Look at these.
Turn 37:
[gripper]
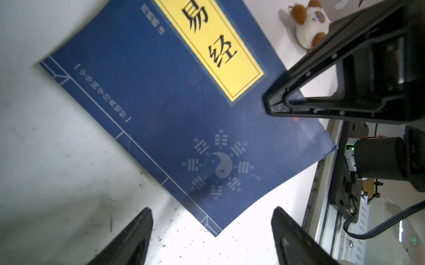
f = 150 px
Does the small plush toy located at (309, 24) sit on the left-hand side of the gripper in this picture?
Nope
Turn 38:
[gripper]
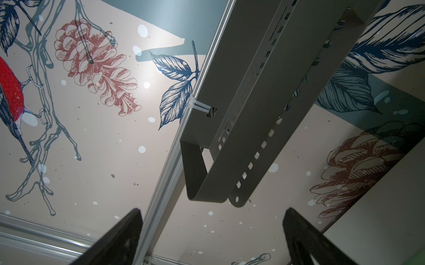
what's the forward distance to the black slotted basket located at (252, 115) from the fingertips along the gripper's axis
4.5 centimeters
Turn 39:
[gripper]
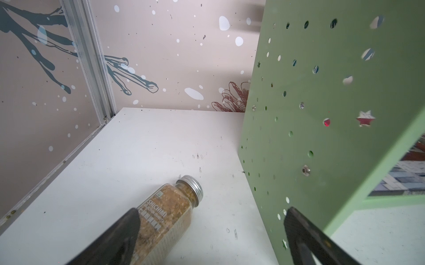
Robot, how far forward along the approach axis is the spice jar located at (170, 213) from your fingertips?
4.8 centimeters
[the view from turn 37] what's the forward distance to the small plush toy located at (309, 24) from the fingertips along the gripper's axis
22.2 centimeters
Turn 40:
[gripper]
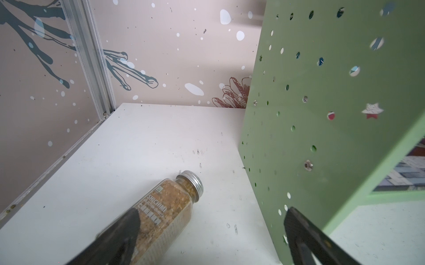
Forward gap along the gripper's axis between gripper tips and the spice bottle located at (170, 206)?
5.1 centimeters
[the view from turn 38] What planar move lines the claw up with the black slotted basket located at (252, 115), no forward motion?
Right by 3.3 centimeters, up by 4.5 centimeters
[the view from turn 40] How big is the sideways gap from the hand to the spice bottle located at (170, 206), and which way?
Left by 4.5 centimeters
